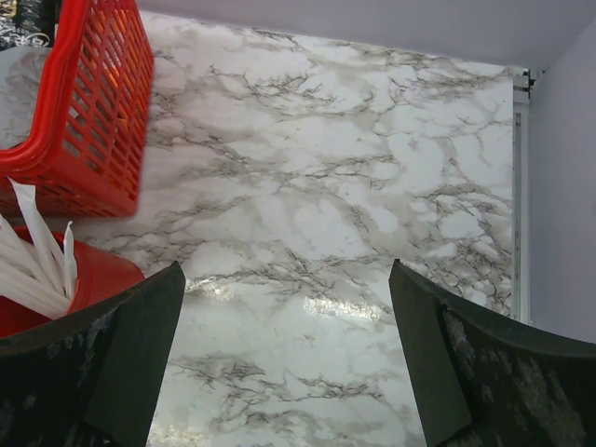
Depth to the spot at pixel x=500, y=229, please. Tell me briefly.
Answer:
That's 49.1 centimetres.
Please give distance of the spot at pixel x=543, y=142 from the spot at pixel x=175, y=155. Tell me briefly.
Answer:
They're about 53.4 centimetres apart.
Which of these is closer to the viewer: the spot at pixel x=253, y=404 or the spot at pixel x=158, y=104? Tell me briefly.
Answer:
It looks like the spot at pixel x=253, y=404 is nearer.
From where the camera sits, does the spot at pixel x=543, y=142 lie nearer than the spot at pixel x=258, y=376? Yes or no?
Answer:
no
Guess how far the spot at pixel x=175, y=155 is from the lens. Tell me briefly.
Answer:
Roughly 51.6 centimetres from the viewpoint.
